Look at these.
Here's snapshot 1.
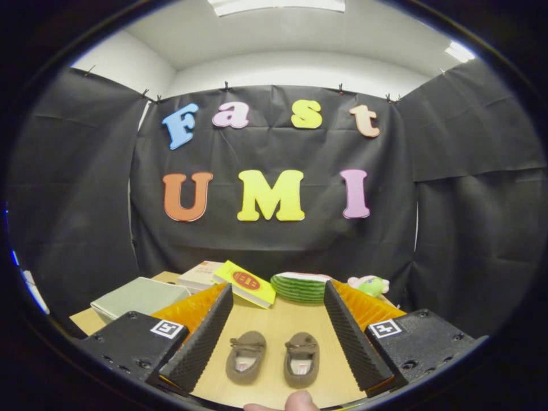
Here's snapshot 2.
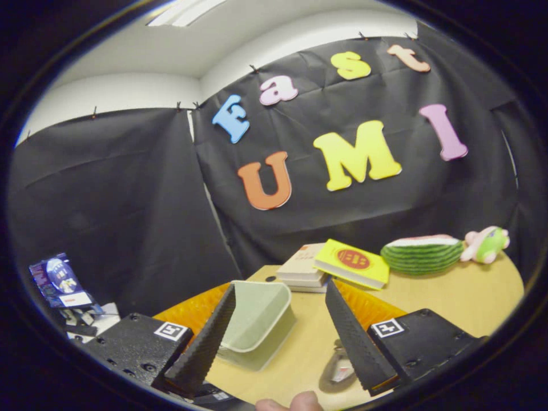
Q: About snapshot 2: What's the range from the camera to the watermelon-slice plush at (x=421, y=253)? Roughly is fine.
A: around 42 centimeters
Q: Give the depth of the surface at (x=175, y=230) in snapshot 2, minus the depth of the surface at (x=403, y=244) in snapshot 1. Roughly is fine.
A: 17 centimeters
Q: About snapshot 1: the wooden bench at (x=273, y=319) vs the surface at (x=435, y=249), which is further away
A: the surface at (x=435, y=249)
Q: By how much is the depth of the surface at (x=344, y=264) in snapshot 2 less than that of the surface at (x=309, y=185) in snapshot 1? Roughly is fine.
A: 46 centimeters
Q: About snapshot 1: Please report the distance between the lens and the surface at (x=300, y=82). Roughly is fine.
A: around 105 centimeters
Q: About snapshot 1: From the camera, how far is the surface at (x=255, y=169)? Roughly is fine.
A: around 101 centimeters
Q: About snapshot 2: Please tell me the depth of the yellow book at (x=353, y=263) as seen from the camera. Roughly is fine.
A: around 53 centimeters
